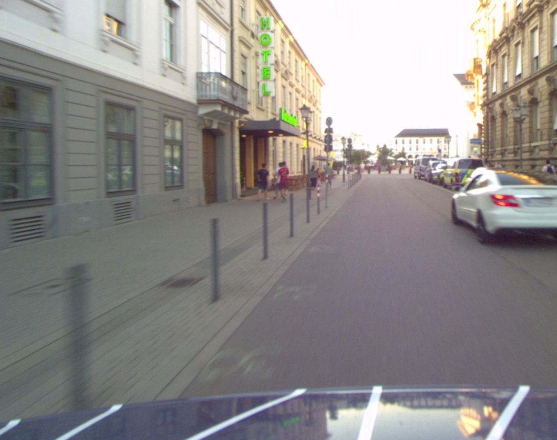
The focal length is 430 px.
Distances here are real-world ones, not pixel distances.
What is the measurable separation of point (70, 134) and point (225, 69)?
10520mm

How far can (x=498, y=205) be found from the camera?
6.45 metres

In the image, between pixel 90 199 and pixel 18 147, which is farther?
pixel 90 199

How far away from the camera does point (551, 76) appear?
74.7ft

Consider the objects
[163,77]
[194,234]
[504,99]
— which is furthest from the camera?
[504,99]

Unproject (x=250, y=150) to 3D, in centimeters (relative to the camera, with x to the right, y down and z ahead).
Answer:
(-127, -388, 2440)

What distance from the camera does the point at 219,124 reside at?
1931 centimetres

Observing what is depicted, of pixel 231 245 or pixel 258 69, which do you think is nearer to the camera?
pixel 231 245

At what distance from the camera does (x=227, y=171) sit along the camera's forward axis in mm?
20460

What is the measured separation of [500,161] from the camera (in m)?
33.9

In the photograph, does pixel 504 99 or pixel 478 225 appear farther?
pixel 504 99

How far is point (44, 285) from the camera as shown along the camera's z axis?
7344 millimetres

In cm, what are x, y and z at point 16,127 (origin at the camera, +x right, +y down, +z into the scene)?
(-473, -183, 943)

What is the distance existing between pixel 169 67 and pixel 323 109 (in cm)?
3924

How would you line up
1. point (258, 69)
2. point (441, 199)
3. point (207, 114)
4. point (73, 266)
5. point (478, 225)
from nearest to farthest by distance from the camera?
point (478, 225) < point (73, 266) < point (207, 114) < point (441, 199) < point (258, 69)

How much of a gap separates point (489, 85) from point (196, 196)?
32.3 m

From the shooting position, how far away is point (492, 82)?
1418 inches

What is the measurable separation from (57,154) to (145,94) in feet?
12.8

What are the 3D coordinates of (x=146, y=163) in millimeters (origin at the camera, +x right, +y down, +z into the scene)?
(-3642, -1744, 13899)

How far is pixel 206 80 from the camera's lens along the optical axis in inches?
666

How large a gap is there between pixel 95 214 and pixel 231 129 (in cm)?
1007

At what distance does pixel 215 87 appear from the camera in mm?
16697

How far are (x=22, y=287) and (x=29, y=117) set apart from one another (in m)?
4.30
